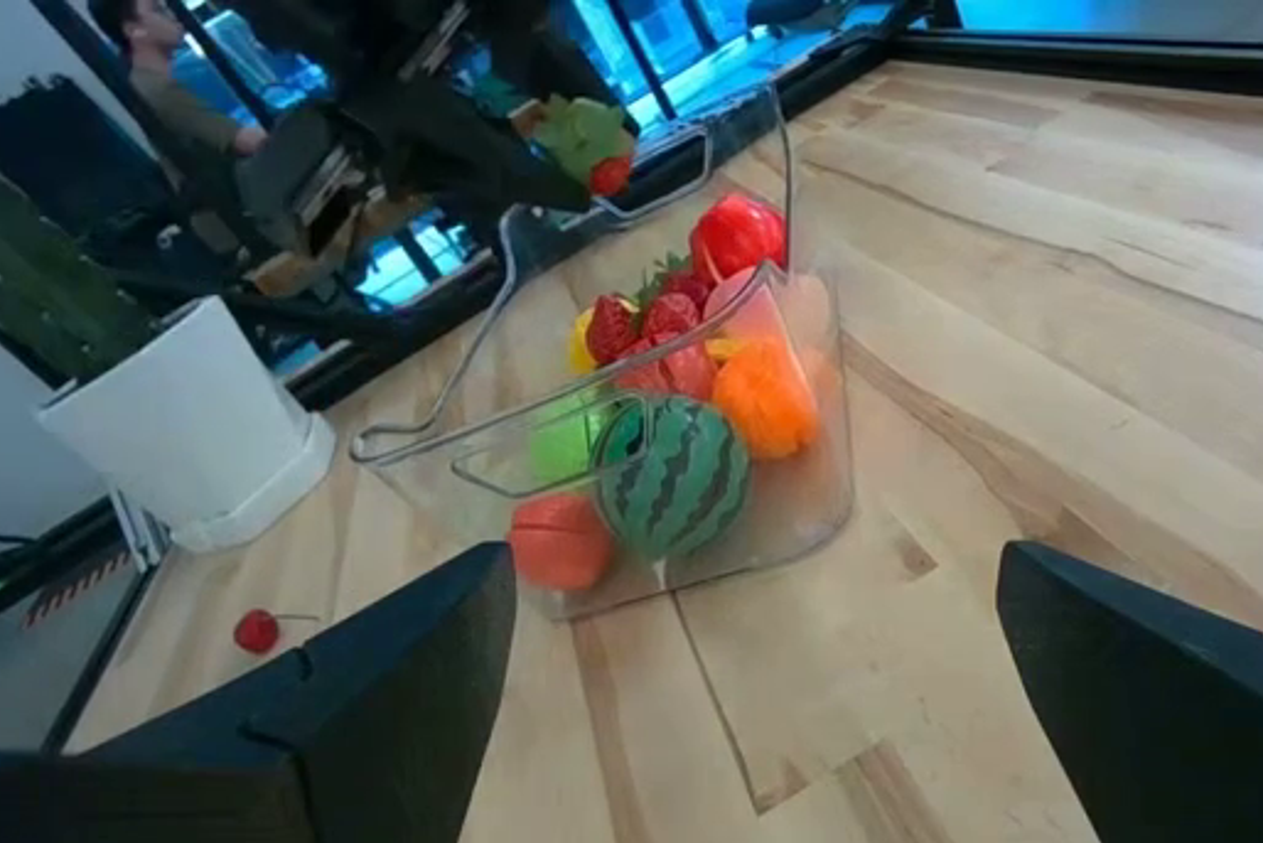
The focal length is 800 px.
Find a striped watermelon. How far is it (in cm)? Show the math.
Pixel: (672, 495)
Edges: (666, 399), (681, 551)
Size in pixels = sqrt((681 - 666)^2 + (551 - 399)^2) = 153 px
Real size: about 5.6 cm
Distance = focal length * real size / size in pixels = 800 * 5.6 / 153 = 29.3 cm
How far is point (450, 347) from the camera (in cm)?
67.9
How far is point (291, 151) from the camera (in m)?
0.258
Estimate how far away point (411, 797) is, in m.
0.074
